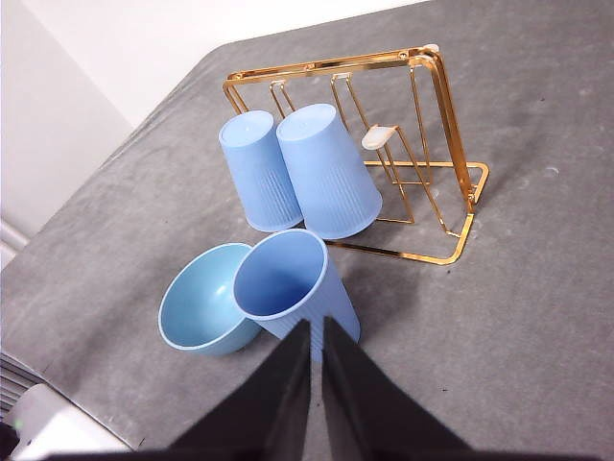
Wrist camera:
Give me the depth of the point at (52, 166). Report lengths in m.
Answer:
1.373 m.
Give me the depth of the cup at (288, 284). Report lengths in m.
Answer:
0.376 m.
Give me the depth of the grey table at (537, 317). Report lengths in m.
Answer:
0.331 m.
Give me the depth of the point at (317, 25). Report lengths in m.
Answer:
0.876 m.
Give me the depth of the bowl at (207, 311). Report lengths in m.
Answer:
0.467 m.
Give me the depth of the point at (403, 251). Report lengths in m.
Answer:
0.425 m.
